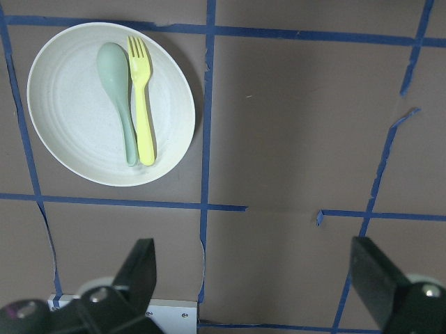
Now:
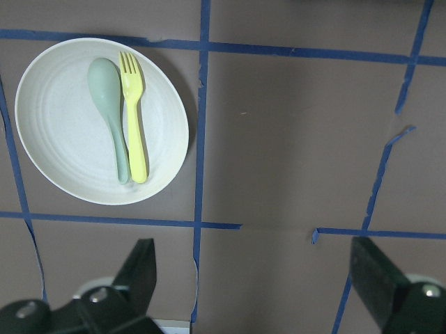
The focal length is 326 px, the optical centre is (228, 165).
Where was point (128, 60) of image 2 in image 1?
[136, 44]
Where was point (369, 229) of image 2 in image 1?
[374, 211]
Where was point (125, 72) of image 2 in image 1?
[133, 56]
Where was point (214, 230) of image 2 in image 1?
[220, 212]
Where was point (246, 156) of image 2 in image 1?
[251, 139]
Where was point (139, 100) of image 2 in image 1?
[147, 84]
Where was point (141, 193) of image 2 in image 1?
[149, 175]
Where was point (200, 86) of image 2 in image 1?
[206, 70]
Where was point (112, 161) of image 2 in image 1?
[121, 144]
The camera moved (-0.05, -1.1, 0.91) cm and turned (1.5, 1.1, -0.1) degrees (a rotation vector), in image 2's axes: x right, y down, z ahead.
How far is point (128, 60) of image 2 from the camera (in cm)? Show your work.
Match in image 1: (136, 44)
Lens distortion: small
Without the rotation = (136, 44) rotated by (-1.5, -1.1, 0.1) degrees = (130, 53)
Disparity in y = 53 - 60 = -7 px, too small to triangulate
Estimated depth ≈ 35.8 cm
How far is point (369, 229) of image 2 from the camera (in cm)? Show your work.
Match in image 1: (374, 211)
Lens distortion: small
Without the rotation = (374, 211) rotated by (-1.5, -1.1, 0.1) degrees = (367, 220)
Disparity in y = 220 - 229 = -9 px, too small to triangulate
Estimated depth ≈ 46.8 cm
